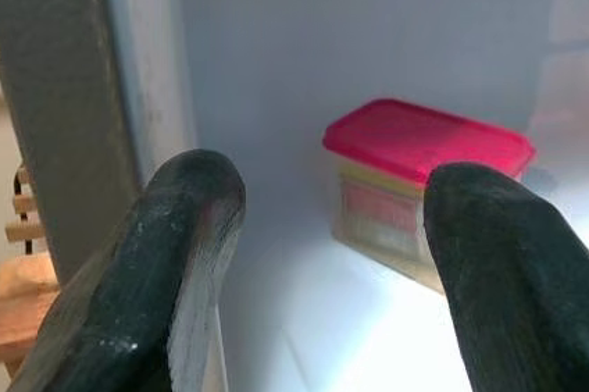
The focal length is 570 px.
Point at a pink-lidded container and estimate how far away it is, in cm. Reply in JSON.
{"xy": [388, 145], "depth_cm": 28.7}
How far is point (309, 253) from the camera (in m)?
0.311
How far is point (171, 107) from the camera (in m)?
0.121
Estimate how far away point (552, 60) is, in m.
0.421
